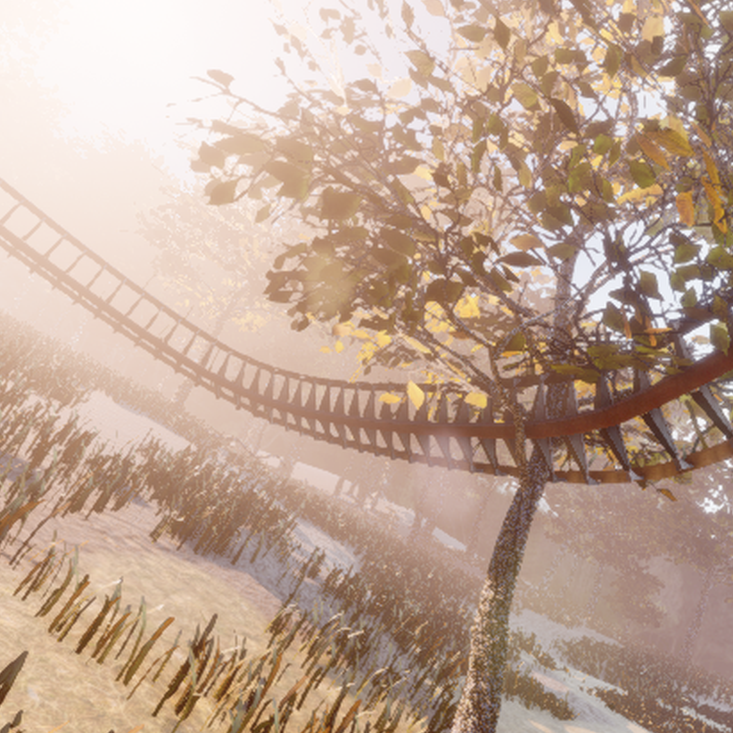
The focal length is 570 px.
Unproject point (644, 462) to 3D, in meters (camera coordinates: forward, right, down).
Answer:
(15.36, 7.57, 2.62)

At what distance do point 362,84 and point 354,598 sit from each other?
16.6m

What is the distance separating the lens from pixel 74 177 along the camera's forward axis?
75282 mm

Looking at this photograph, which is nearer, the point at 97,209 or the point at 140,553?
the point at 140,553

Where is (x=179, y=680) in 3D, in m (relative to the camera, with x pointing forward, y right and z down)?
(7.68, -2.49, 4.19)

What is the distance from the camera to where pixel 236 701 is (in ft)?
29.1

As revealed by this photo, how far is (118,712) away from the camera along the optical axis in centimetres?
732

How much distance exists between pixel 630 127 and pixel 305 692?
1482cm

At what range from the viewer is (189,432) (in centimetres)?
3666

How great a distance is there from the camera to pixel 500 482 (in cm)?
7927

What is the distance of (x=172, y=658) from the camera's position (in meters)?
9.39

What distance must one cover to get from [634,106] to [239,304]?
4016cm

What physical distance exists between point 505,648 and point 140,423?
26652 millimetres

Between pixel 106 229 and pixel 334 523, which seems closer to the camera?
pixel 334 523

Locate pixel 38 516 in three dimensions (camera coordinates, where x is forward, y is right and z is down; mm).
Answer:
(11464, -6499, 2972)

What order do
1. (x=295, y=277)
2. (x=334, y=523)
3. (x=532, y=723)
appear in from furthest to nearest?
(x=334, y=523)
(x=532, y=723)
(x=295, y=277)

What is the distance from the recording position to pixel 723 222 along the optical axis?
6.73 metres

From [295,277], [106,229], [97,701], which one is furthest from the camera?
[106,229]

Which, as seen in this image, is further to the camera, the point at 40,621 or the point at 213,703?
the point at 213,703

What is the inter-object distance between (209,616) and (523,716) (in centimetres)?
1324

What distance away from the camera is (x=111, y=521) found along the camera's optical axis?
526 inches

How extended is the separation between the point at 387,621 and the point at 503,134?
59.7 feet

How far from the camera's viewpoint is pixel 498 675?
1086 centimetres
